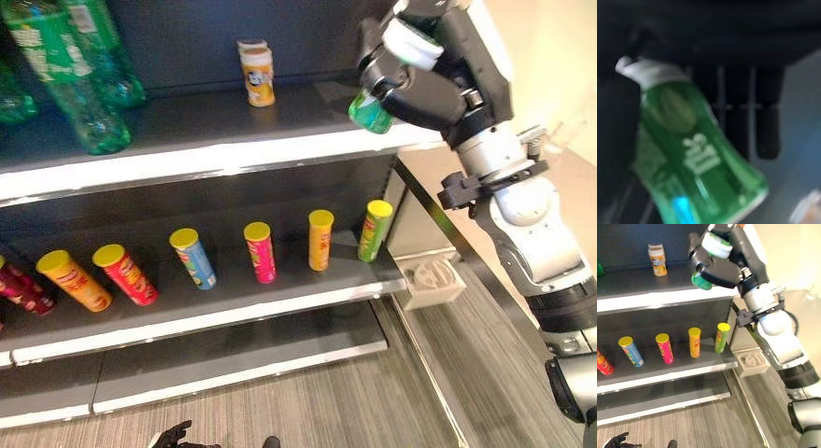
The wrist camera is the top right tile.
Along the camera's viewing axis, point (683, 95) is 3.4in out.
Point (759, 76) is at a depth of 4.5in.
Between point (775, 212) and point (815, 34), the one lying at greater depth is point (775, 212).
